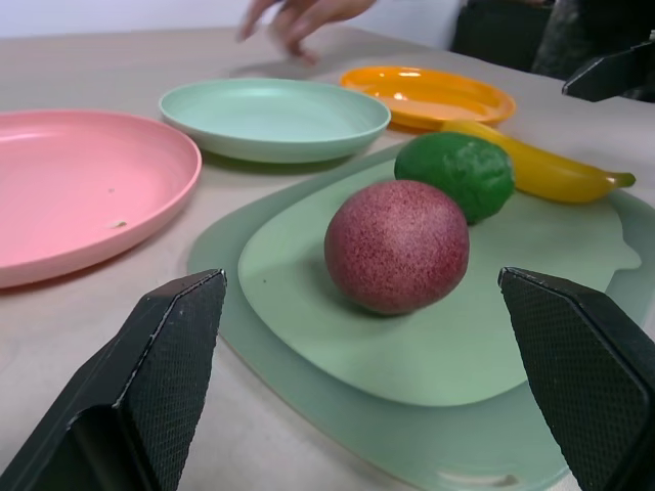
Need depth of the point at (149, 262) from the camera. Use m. around 0.210 metres
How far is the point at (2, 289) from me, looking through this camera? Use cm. around 18.8 centimetres
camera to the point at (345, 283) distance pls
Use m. around 0.174 metres
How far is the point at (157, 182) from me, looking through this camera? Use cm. around 26.0 centimetres
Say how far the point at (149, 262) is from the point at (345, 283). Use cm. around 10.7 centimetres
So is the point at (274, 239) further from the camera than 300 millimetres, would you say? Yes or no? no
